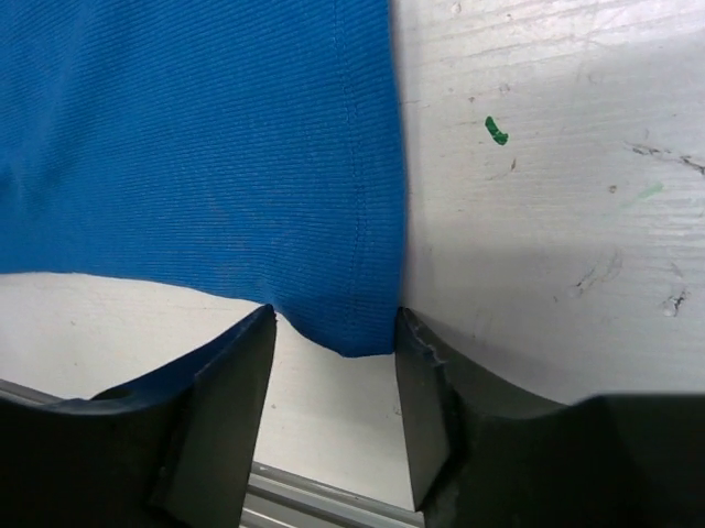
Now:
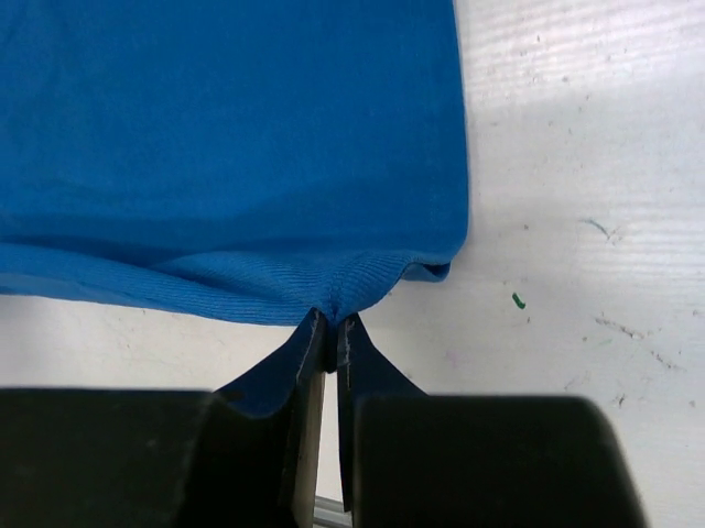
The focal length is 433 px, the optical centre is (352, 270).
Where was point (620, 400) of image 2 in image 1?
[677, 302]
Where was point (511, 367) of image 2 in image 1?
[489, 256]
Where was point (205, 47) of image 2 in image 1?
out of view
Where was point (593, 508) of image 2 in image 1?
on the gripper
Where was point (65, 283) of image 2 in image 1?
out of view
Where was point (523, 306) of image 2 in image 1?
[505, 139]
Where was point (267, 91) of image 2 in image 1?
out of view
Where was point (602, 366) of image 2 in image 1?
[643, 240]
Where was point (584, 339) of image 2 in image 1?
[611, 190]
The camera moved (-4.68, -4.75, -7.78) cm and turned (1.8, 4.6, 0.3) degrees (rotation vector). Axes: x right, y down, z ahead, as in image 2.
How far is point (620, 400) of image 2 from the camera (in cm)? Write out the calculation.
In image 1: (677, 302)
Lens distortion: small
With the camera's turn undone = (677, 302) rotated by (-1.8, -4.6, -0.3) degrees = (627, 312)
Shift in y = 312 - 400 = -88 px
Pixels from centre = 312 - 270 = 42 px
Depth = (focal length · move down - pixels from centre · move ahead) / shift = (433 · (-4.75) - 42 · (-7.78)) / (-88) = (-2056.75 - (-326.76)) / (-88) = -1729.99 / (-88) = 19.7 cm
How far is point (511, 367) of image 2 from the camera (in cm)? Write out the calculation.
In image 1: (489, 256)
Lens distortion: small
With the camera's turn undone = (489, 256) rotated by (-1.8, -4.6, -0.3) degrees = (452, 269)
Shift in y = 269 - 367 = -98 px
Pixels from centre = 269 - 270 = -1 px
Depth = (focal length · move down - pixels from centre · move ahead) / shift = (433 · (-4.75) - (-1) · (-7.78)) / (-98) = (-2056.75 - 7.78) / (-98) = -2064.53 / (-98) = 21.1 cm
